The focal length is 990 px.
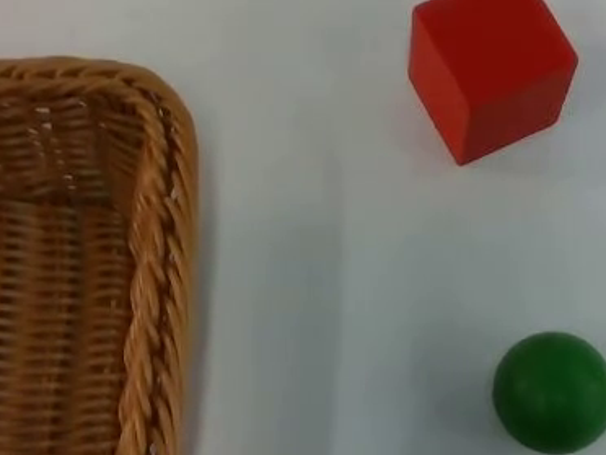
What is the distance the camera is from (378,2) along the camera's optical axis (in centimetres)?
45.5

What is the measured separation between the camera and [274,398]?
38.0 centimetres

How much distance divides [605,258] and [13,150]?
23.5 centimetres

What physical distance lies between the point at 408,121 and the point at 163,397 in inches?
6.82

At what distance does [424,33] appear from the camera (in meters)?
0.391

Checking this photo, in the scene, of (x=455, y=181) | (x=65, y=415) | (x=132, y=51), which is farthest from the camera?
(x=132, y=51)

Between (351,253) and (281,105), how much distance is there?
0.076 m

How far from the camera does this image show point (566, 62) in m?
0.380

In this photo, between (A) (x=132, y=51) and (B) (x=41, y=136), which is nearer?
(B) (x=41, y=136)

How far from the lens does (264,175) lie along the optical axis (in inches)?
16.58

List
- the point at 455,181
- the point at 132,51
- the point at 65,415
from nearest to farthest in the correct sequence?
1. the point at 65,415
2. the point at 455,181
3. the point at 132,51

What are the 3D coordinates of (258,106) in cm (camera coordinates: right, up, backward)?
(-1.9, 5.1, -43.5)

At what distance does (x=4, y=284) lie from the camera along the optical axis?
39.4 centimetres

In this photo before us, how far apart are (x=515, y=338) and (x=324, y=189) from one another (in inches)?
3.95

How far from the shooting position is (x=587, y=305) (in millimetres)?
389

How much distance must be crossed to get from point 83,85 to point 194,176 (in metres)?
0.050

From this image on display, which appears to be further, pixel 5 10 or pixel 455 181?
pixel 5 10

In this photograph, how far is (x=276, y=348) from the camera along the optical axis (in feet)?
1.275

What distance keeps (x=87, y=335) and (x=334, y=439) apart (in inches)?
4.01

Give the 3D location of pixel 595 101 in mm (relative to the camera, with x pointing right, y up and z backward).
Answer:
(126, 54, -428)

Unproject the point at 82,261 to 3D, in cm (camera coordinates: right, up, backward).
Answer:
(-8.6, -1.4, -39.6)

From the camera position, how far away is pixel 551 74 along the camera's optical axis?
14.95 inches

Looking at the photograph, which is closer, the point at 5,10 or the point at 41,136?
the point at 41,136
